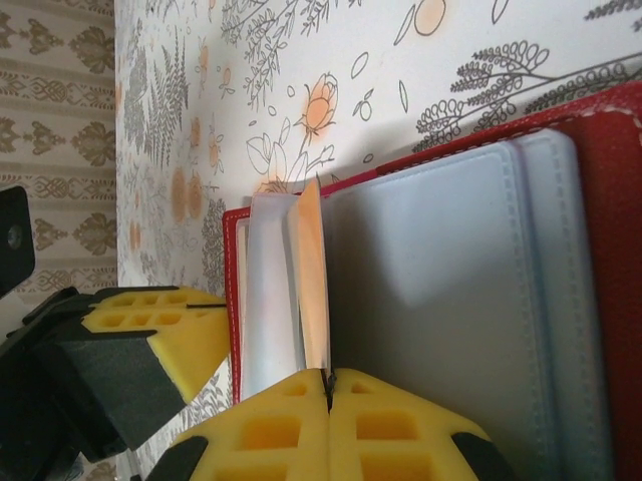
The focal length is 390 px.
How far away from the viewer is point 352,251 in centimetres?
10.5

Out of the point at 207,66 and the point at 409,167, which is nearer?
the point at 409,167

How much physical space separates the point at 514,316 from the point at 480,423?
23 millimetres

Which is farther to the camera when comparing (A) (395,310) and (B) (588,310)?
(A) (395,310)

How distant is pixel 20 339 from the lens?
0.15 metres

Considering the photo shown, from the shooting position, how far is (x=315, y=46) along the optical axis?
0.427ft

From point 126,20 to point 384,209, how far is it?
50.7 cm

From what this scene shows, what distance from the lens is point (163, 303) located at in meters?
0.18

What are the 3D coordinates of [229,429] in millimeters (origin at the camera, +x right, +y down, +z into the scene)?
(-16, 32, 65)

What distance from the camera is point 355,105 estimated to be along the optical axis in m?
0.11

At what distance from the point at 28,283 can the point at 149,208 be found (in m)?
0.35

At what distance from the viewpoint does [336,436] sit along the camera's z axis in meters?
0.06

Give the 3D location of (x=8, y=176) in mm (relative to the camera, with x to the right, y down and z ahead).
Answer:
(-449, -90, 551)

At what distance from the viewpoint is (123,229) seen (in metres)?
0.52

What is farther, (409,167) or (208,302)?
(208,302)

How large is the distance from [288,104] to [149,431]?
14.7 cm

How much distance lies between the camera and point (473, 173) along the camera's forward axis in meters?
0.07

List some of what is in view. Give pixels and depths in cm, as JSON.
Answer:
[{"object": "gold credit card", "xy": [313, 281], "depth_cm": 9.8}]
